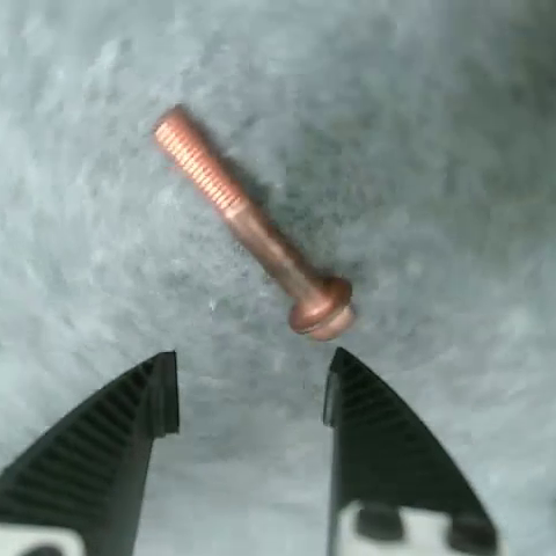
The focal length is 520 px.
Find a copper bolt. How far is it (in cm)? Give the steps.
Pixel: (321, 313)
Edge pixels: (154, 131), (343, 330)
Apparent size = √((343 − 154)² + (330 − 131)²) = 274 px
Actual size ≈ 7.7 cm
Distance from the camera = focal length × actual size ÷ apparent size = 520 × 7.7 ÷ 274 = 14.6 cm
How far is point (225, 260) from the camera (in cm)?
15.4
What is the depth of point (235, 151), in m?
0.136
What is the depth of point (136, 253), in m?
0.156
